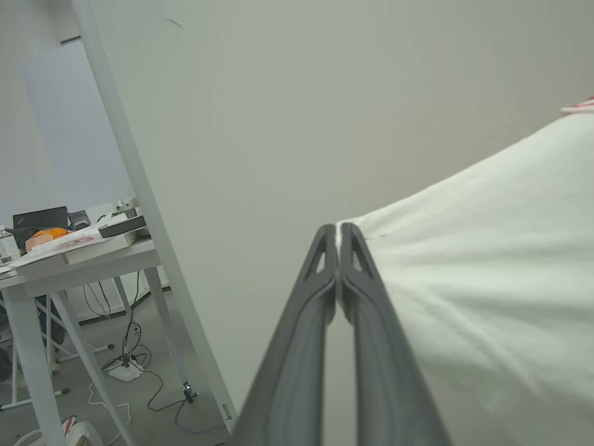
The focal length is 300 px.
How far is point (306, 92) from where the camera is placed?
1.254ft

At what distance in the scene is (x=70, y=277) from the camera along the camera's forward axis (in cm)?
61.5

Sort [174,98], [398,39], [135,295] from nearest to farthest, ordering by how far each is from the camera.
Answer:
1. [398,39]
2. [174,98]
3. [135,295]

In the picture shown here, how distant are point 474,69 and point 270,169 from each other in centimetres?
29.5

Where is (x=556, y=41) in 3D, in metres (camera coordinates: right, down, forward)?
(0.339, -0.239, 0.344)

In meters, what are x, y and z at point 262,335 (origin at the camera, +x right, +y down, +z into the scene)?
(-0.052, 0.173, 0.478)

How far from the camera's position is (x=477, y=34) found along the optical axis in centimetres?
34.9

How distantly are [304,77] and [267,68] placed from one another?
48 millimetres

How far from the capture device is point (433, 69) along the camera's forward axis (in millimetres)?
359

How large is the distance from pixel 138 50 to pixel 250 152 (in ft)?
0.617

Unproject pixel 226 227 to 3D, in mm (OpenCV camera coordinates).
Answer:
(-100, 5, 443)

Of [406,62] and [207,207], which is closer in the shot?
[406,62]

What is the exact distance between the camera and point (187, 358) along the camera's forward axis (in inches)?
58.76

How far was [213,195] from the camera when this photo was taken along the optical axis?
1.417ft

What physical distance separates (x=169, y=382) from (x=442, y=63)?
59.52 inches

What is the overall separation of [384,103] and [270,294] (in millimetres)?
313

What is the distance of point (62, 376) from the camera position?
1.660 m

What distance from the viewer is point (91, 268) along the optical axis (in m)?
0.603

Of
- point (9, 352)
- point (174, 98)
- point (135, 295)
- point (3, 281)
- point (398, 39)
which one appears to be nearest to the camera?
point (398, 39)

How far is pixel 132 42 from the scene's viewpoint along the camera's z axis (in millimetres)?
388

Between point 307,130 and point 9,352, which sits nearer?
point 307,130

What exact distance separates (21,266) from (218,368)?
1.309ft
